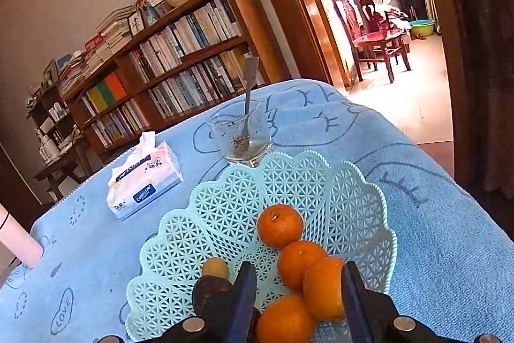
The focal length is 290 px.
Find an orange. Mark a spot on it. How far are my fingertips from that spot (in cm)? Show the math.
Where the fingertips would meet: pixel (298, 277), depth ≈ 12.9 cm
Orange: pixel (323, 289), depth ≈ 16.3 cm
Ahead = object depth - fingertip depth = 16.3 - 12.9 = 3.4 cm
Right of the fingertips ≈ 1.5 cm
Down from the fingertips ≈ 1.7 cm
Straight-line distance = √(ahead² + right² + down²) = √(3.4² + 1.5² + 1.7²) = 4.1 cm
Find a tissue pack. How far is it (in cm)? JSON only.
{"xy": [144, 181], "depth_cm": 39.1}
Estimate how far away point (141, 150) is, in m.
0.415
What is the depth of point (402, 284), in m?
0.180
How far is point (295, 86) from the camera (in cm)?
49.4
